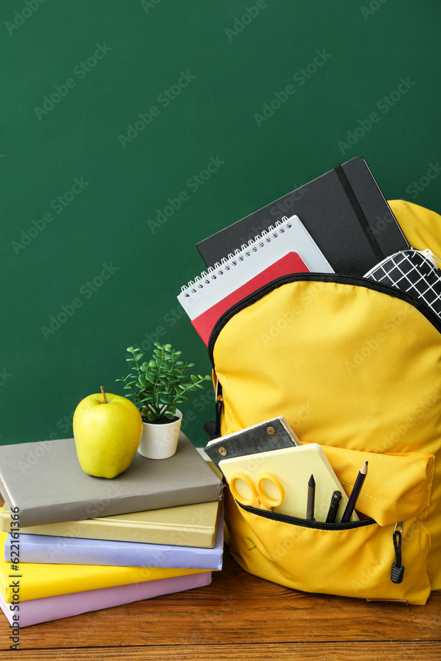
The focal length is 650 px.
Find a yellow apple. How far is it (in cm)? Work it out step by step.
Pixel: (106, 433)
Edges: (104, 476), (108, 392)
Span in the image = √((108 − 104)² + (476 − 392)²) = 84 px
Physical span ≈ 8.7 cm
Distance = focal length × physical span / span in the image = 650 × 8.7 / 84 = 67.3 cm
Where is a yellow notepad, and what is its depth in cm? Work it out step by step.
Pixel: (290, 478)
Edges: (221, 460), (346, 494)
Span in the image = √((346 − 221)² + (494 − 460)²) = 130 px
Physical span ≈ 12.6 cm
Distance = focal length × physical span / span in the image = 650 × 12.6 / 130 = 63.0 cm
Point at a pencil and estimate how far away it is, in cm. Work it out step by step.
Pixel: (354, 494)
Edges: (343, 523), (366, 461)
Span in the image = √((366 − 343)² + (523 − 461)²) = 66 px
Physical span ≈ 6.2 cm
Distance = focal length × physical span / span in the image = 650 × 6.2 / 66 = 61.1 cm
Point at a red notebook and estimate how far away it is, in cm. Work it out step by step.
Pixel: (247, 289)
Edges: (196, 328), (299, 256)
Span in the image = √((299 − 196)² + (328 − 256)²) = 126 px
Physical span ≈ 14.0 cm
Distance = focal length × physical span / span in the image = 650 × 14.0 / 126 = 72.2 cm
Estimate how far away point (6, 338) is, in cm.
87.7
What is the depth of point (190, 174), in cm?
85.9
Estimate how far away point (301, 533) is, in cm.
64.3
